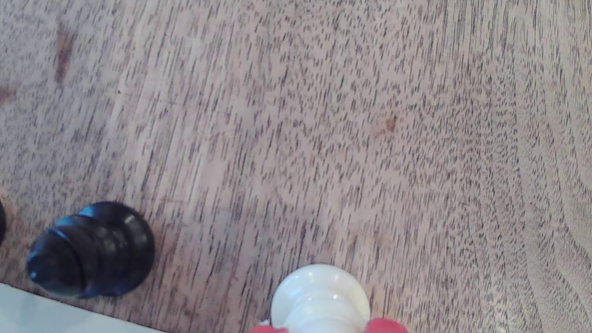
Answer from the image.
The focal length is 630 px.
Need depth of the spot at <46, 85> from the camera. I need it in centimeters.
Around 13.9 centimeters.

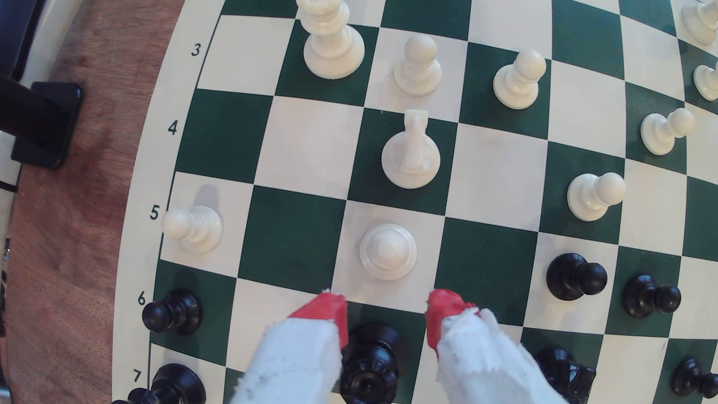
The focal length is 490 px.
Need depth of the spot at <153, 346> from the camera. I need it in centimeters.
Around 17.8 centimeters.

